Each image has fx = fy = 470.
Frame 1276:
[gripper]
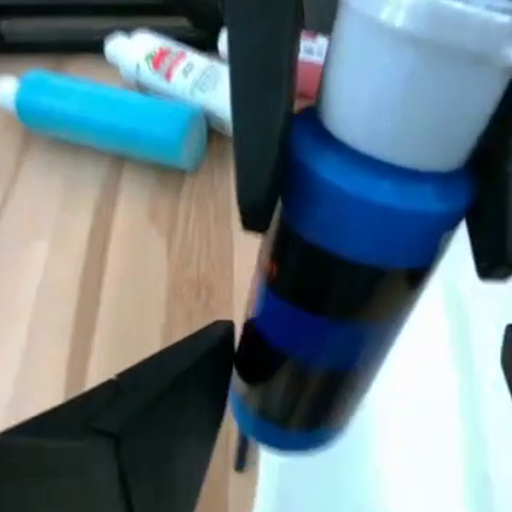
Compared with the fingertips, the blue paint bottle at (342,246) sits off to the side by 8 millimeters to the left.
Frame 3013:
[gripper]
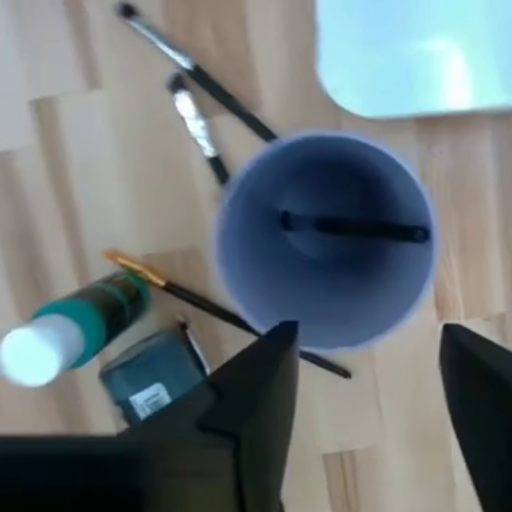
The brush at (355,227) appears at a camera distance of 263 millimeters.
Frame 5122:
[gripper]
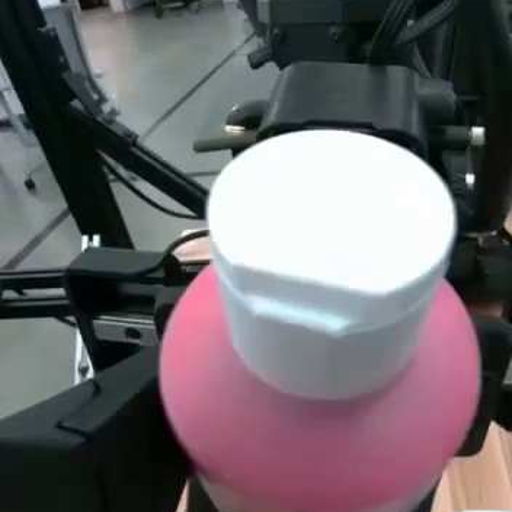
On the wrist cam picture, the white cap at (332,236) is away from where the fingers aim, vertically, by 41 millimeters up.
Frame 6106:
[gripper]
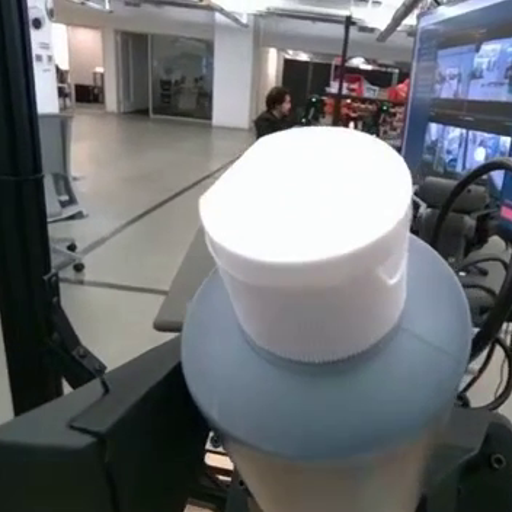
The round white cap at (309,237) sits 57 millimeters from the gripper's fingertips.
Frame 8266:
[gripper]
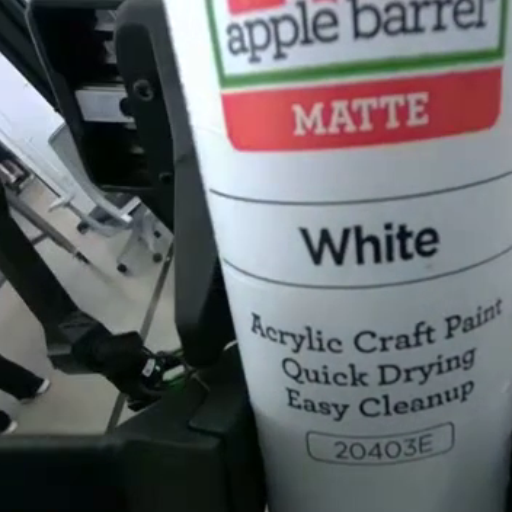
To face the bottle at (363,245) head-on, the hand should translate 6 millimeters to the left and 39 millimeters up.
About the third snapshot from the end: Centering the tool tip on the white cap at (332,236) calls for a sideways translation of 10 millimeters to the left.
